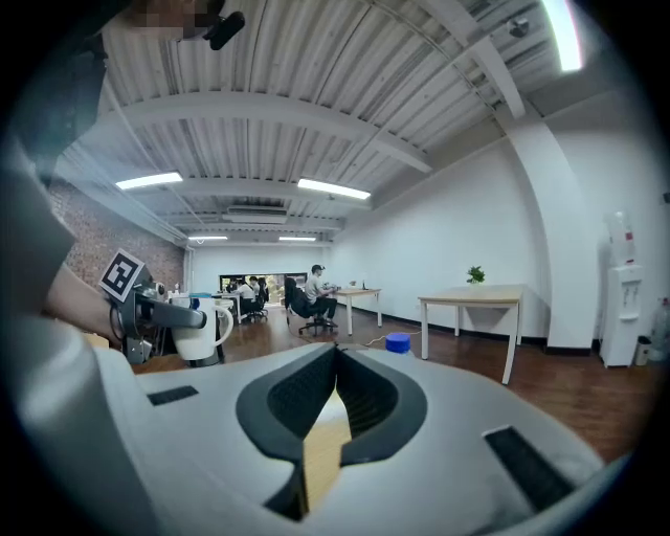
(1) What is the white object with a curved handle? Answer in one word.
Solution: Mug
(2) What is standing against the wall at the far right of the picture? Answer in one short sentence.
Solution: It is a white water dispenser.
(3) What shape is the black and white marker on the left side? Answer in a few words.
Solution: Square
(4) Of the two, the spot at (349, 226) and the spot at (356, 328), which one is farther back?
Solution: the spot at (349, 226)
